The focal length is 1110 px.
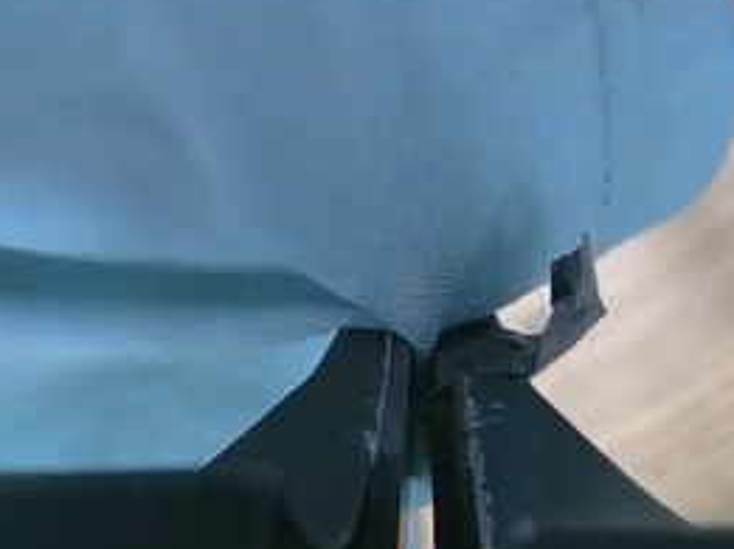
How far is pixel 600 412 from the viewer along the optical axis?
40.8 centimetres

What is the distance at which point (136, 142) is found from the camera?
32.7 centimetres

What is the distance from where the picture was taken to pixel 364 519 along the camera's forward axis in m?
0.076

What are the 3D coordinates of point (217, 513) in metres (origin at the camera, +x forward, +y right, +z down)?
(0.036, -0.005, 0.007)

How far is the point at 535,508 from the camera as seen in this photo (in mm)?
79

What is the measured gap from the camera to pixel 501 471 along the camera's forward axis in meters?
0.087

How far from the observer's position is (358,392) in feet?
0.344

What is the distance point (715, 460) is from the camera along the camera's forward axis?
1.350ft

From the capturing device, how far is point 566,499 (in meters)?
0.081

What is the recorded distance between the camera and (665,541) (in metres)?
0.034
